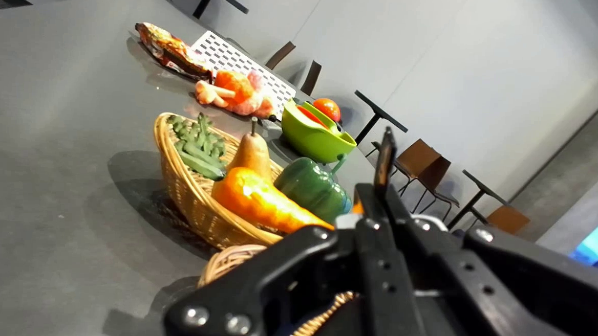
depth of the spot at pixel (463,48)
302cm
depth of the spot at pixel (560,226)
329cm
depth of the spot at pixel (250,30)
319cm
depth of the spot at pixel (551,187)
343cm
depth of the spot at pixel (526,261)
11cm
